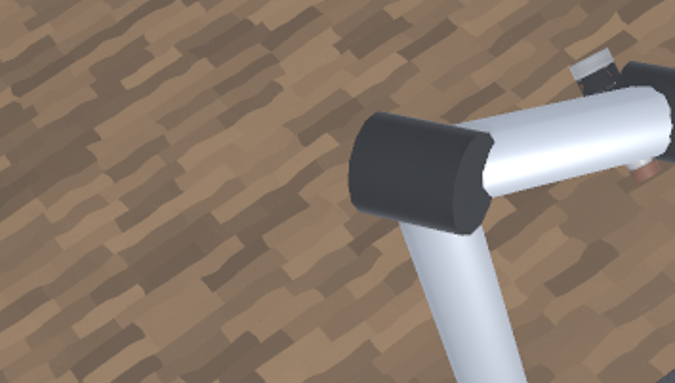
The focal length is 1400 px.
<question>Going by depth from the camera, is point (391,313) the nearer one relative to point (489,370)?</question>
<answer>no</answer>
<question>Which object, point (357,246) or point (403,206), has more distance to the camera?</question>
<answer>point (357,246)</answer>
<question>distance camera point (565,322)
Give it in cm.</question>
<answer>266</answer>
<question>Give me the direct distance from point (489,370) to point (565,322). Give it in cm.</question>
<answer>154</answer>
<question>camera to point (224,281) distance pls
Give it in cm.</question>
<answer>295</answer>
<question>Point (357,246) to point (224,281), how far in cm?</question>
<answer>29</answer>
